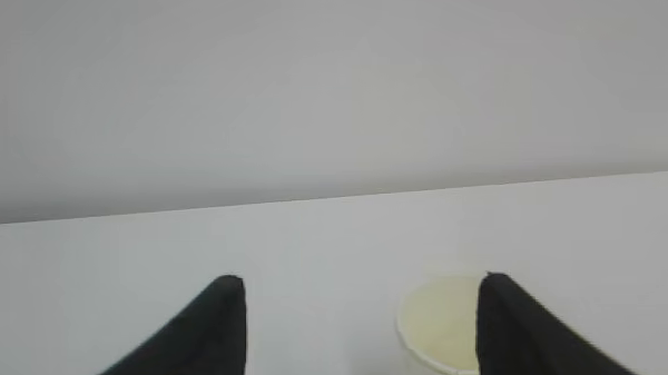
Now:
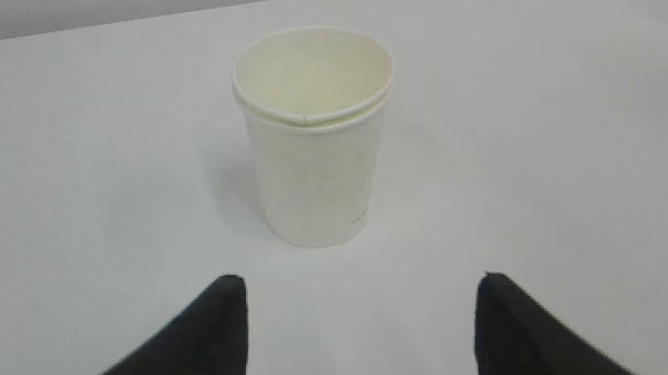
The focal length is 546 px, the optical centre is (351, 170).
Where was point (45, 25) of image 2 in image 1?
[223, 195]
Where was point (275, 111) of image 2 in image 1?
[431, 360]
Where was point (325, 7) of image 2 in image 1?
[456, 205]
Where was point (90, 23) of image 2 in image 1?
[257, 196]
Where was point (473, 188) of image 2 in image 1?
out of view
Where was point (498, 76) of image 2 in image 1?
[622, 304]
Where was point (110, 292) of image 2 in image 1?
out of view
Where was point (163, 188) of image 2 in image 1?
out of view
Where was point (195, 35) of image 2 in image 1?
[342, 220]
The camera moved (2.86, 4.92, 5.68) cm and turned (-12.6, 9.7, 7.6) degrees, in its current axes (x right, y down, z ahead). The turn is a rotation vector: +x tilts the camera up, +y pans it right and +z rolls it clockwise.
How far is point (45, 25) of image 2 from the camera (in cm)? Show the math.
Match in image 1: (223, 195)
Lens distortion: small
Corrected for the turn = (223, 195) rotated by (12.6, -9.7, -7.6) degrees = (115, 96)
Shift in y = 96 − 25 = 71 px
Pixels from centre = 96 − 170 = -74 px
Depth = (focal length × move down − pixels from centre × move ahead) ÷ shift = (546 × 4.92 − (-74) × 5.68) ÷ 71 = (2686.32 − (-420.32)) ÷ 71 = 3106.64 ÷ 71 = 43.8 cm
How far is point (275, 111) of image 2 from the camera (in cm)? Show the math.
Match in image 1: (431, 360)
Lens distortion: small
Corrected for the turn = (431, 360) rotated by (12.6, -9.7, -7.6) degrees = (352, 226)
Shift in y = 226 − 111 = 115 px
Pixels from centre = 226 − 170 = 56 px
Depth = (focal length × move down − pixels from centre × move ahead) ÷ shift = (546 × 4.92 − 56 × 5.68) ÷ 115 = (2686.32 − 318.08) ÷ 115 = 2368.24 ÷ 115 = 20.6 cm
